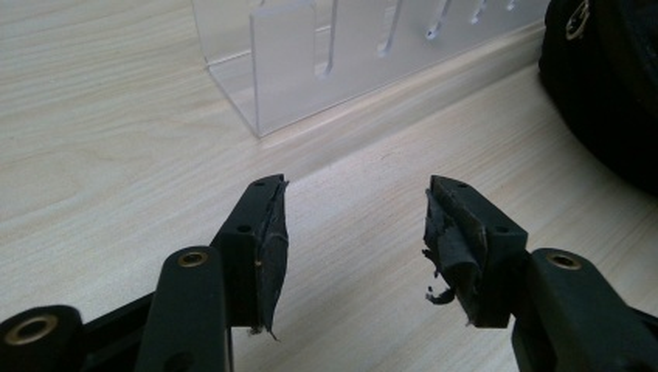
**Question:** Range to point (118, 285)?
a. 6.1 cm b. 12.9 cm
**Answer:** b

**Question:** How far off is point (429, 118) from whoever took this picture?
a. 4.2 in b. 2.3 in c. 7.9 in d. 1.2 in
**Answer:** c

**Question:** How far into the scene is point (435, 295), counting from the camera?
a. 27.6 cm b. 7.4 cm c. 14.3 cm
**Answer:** c

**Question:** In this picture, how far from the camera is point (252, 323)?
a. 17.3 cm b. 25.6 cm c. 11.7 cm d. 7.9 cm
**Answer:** d

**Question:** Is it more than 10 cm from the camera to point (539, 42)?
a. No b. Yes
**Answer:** b

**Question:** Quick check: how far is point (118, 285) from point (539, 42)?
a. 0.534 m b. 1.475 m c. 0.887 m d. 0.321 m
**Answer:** d

